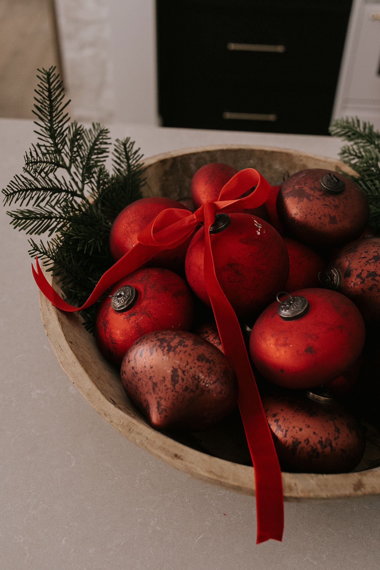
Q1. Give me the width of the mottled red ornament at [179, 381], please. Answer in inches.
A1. 3.9

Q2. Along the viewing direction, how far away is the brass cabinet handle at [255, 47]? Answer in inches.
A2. 76.3

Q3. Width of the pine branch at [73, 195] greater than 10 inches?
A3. No

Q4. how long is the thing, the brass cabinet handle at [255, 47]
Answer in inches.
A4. 6.4

